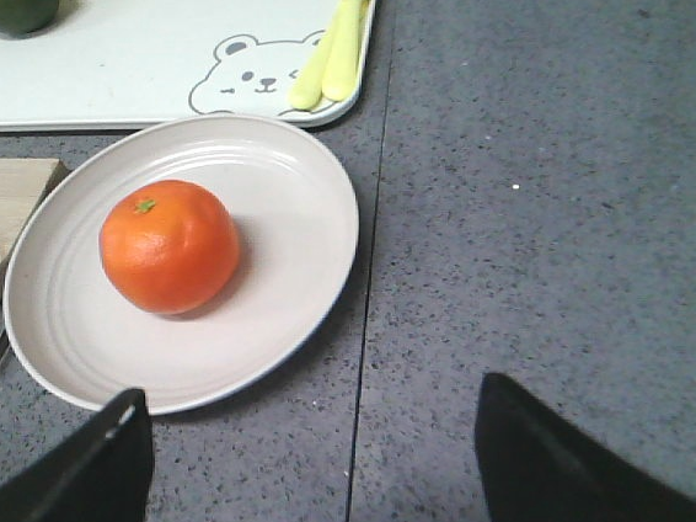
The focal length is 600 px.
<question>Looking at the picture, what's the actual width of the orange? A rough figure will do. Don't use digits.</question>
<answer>Seven centimetres</answer>
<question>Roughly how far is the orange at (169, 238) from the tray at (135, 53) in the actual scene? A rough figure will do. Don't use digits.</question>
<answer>Twenty-six centimetres</answer>
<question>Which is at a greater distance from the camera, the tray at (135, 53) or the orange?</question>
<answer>The tray</answer>
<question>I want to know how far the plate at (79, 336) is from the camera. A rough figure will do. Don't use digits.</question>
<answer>Thirty-three centimetres</answer>
